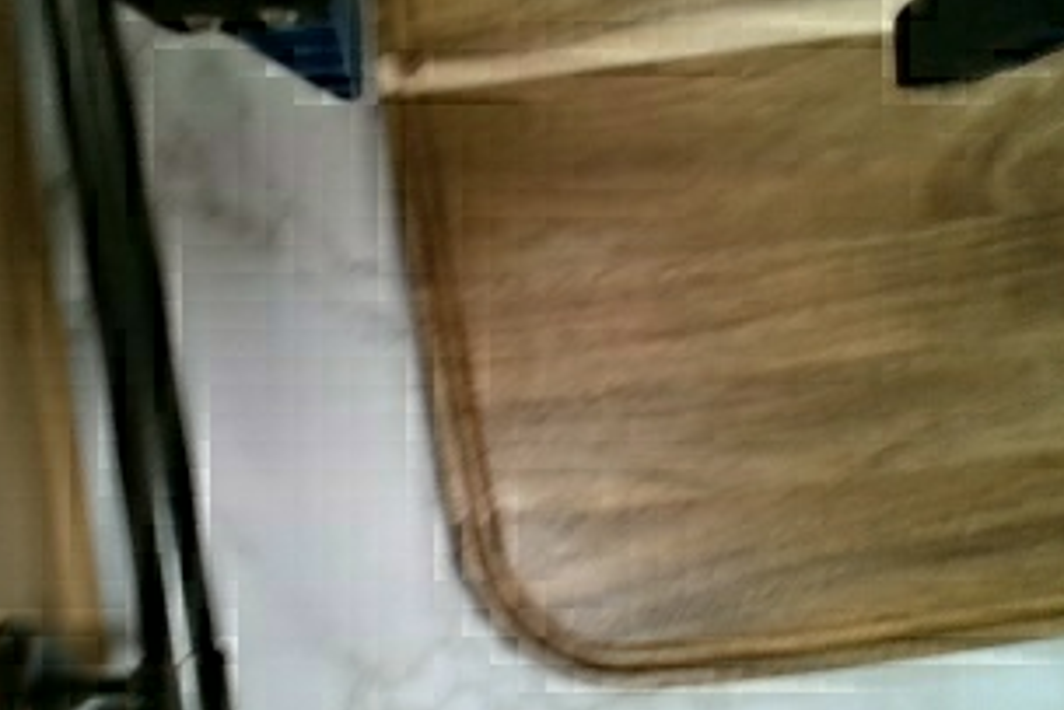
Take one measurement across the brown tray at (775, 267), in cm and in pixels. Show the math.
Real size: about 21.8 cm
Edges: (756, 55), (838, 661)
Size in pixels = sqrt((838 - 756)^2 + (661 - 55)^2) = 612 px
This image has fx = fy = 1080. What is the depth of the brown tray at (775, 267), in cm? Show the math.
Depth = focal length * real size / size in pixels = 1080 * 21.8 / 612 = 38.5 cm
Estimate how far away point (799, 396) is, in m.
0.382
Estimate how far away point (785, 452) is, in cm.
38.0
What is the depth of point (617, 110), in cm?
39.2
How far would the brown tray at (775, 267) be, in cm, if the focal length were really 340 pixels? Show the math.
Depth = focal length * real size / size in pixels = 340 * 21.8 / 612 = 12.1 cm
